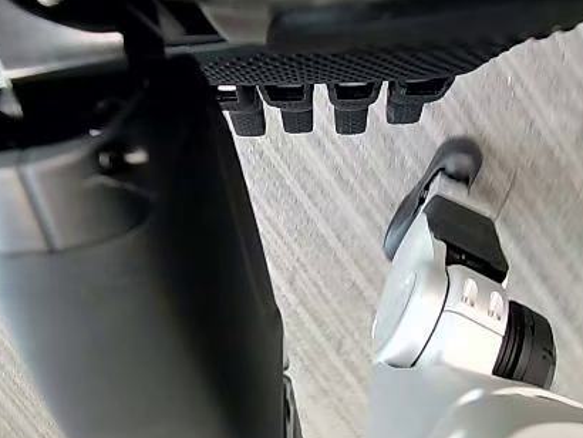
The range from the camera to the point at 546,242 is 22.7 in.
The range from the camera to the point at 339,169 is 24.4 in.
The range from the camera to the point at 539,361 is 11.5 in.
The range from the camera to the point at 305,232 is 26.1 in.
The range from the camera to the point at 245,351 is 2.6 in.
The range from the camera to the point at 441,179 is 20.7 in.
